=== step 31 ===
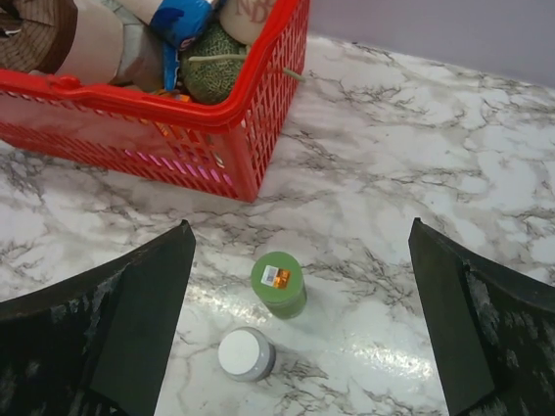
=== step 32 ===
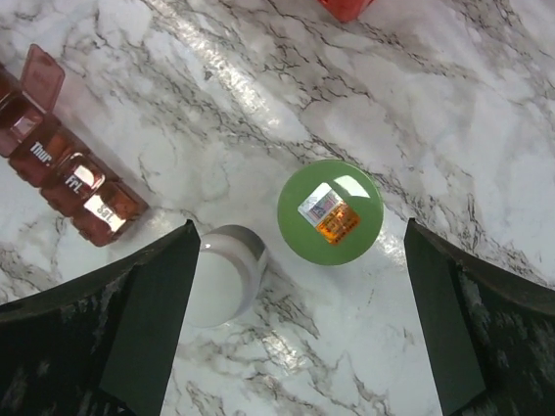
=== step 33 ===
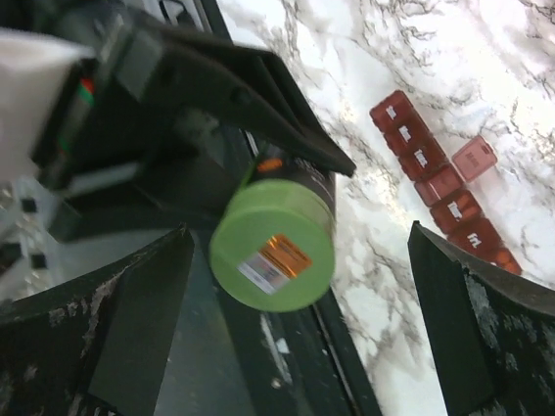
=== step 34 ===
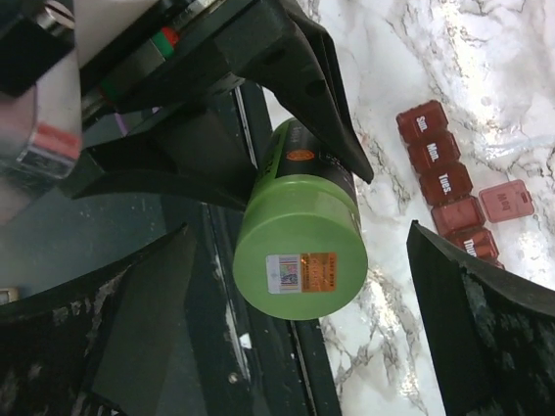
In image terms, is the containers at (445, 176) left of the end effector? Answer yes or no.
no
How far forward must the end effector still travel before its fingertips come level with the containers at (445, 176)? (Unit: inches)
5.1
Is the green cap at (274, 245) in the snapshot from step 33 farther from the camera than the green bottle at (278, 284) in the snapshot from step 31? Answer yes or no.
no
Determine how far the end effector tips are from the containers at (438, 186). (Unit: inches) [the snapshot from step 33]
9.1
